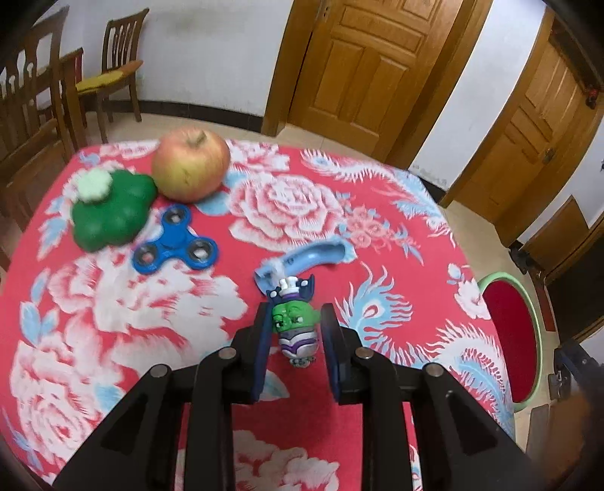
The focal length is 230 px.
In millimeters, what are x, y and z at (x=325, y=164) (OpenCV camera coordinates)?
(35, -113, 293)

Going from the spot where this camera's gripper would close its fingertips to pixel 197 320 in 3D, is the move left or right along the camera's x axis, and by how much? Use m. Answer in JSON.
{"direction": "left", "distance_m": 0.069}

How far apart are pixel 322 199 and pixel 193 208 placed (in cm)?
13.3

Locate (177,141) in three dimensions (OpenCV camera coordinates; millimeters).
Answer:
(-99, -88, 156)

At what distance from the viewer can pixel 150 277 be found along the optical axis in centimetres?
15.0

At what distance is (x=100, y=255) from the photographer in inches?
5.62

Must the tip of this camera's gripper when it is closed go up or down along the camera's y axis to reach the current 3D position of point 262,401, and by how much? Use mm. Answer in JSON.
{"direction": "down", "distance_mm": 60}

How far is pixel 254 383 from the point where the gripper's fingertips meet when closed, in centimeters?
6.3

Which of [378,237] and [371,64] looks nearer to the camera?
[378,237]

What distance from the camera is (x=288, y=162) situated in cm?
27.6

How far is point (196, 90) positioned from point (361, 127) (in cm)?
116.0

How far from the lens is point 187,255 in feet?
0.534

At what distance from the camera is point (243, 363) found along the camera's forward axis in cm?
7.8

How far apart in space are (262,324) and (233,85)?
5.027ft

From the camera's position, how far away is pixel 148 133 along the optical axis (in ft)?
3.808

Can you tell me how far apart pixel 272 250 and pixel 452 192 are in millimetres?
1642

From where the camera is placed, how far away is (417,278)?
21.2cm

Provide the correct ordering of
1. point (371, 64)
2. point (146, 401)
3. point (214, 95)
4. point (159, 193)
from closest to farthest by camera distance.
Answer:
point (146, 401)
point (159, 193)
point (371, 64)
point (214, 95)

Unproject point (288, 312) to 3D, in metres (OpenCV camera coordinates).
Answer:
(-0.006, 0.031, 0.115)

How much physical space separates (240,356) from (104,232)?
0.518 feet

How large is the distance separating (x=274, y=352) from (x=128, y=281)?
12.1cm

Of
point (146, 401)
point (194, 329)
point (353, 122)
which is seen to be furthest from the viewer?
point (353, 122)

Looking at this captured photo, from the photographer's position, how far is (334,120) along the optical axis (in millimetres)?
1430

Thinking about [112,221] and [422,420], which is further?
[112,221]

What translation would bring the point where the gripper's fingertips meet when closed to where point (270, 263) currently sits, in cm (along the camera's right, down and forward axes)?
(-2.0, -2.5, 3.2)

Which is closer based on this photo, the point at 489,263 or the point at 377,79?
the point at 377,79

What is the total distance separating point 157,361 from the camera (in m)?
0.118
